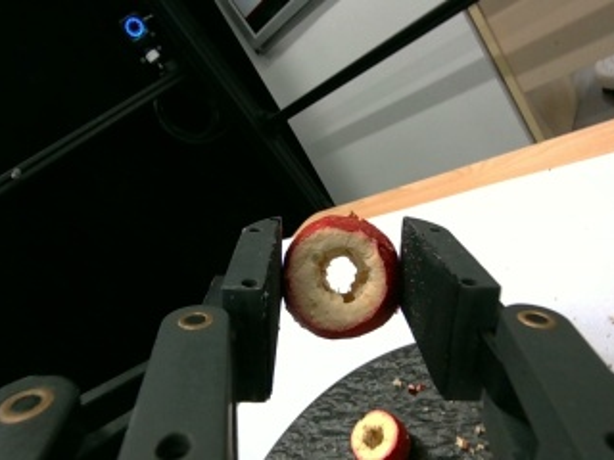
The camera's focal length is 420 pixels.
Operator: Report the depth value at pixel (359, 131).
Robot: It's about 1655 mm away.
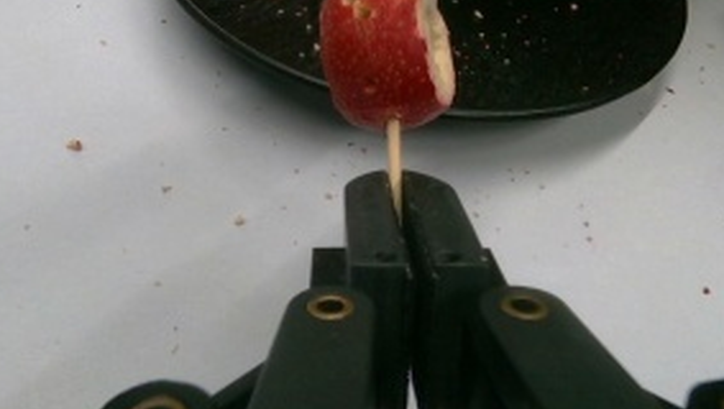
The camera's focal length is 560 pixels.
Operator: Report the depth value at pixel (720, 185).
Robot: It's about 190 mm away.
